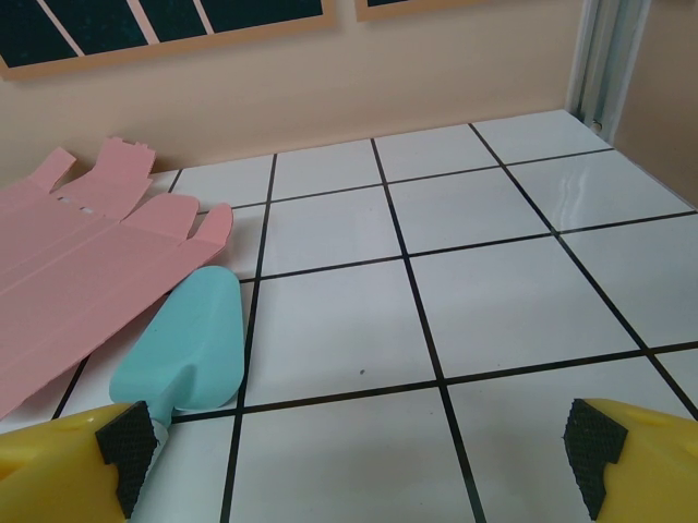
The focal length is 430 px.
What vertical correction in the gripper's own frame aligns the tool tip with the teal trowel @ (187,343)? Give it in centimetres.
down 6.8

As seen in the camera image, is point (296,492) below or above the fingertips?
below

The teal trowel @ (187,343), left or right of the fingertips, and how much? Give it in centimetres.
left 8.9

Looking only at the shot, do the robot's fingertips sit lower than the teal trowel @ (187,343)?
yes

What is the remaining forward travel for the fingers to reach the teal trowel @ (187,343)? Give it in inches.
4.7

